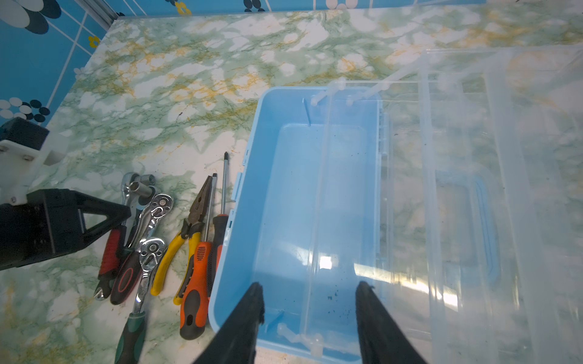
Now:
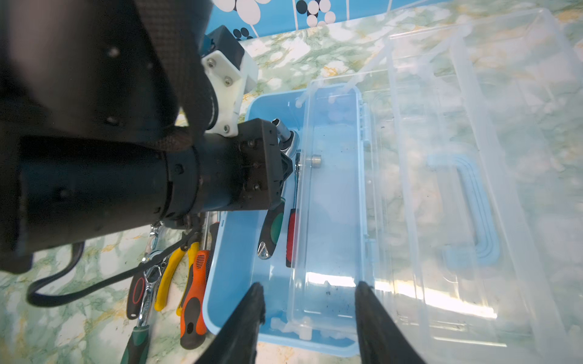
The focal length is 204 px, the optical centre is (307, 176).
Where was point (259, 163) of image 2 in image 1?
moved
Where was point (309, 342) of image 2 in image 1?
[316, 353]
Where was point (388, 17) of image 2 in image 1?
[415, 11]
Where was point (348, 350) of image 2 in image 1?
[354, 363]
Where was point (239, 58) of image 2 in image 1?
moved
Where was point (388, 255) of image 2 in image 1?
[391, 267]
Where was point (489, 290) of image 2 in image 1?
[482, 310]
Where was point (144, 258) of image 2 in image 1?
[142, 242]
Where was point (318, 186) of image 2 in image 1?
[327, 188]
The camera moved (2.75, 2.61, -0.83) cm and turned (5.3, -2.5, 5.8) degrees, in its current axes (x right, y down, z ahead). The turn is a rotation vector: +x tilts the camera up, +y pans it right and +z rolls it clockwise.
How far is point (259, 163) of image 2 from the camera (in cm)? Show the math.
Same point in image 1: it moved, so can't triangulate
Depth ≈ 15.5 cm
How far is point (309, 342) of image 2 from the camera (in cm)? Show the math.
Same point in image 1: (316, 353)
Lens distortion: small, but non-square pixels can throw off triangulation
Depth ≈ 16.1 cm
